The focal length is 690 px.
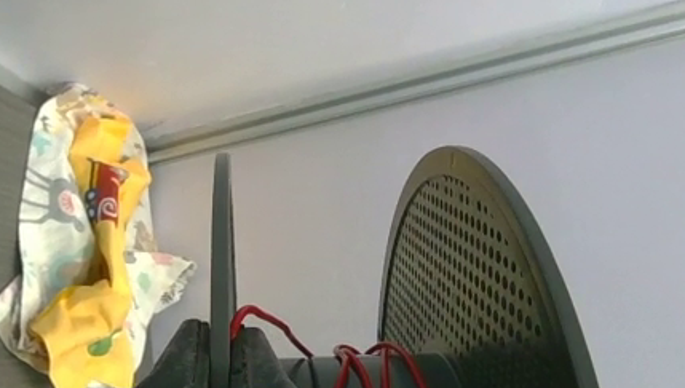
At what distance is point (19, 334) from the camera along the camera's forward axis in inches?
22.73

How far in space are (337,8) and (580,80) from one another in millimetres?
317

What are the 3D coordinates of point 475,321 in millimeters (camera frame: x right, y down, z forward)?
(31, 31, 169)

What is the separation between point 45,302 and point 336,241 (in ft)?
1.23

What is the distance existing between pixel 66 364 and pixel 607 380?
0.56 meters

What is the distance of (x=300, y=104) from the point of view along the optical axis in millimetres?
892

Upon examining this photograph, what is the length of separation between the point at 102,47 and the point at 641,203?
599 millimetres

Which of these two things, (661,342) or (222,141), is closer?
(661,342)

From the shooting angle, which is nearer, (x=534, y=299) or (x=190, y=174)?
(x=534, y=299)

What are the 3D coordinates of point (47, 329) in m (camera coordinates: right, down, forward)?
(-0.262, 0.120, 0.573)

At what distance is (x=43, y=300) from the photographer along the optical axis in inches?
23.95

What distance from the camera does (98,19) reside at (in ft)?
2.11

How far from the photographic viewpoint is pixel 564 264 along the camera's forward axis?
80.9 cm

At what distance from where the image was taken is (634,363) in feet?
2.52

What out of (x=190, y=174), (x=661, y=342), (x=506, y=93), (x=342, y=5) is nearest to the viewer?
(x=342, y=5)

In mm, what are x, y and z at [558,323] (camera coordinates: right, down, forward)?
(40, 25, 136)

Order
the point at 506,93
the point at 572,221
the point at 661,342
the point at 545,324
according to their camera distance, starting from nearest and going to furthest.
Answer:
1. the point at 545,324
2. the point at 661,342
3. the point at 572,221
4. the point at 506,93

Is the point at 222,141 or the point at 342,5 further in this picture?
the point at 222,141

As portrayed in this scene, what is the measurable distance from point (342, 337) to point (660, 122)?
1.393 ft

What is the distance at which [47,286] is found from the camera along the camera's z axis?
0.62 m

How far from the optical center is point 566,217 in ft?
2.70

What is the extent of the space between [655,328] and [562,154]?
8.40 inches

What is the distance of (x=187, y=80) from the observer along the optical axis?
791 millimetres
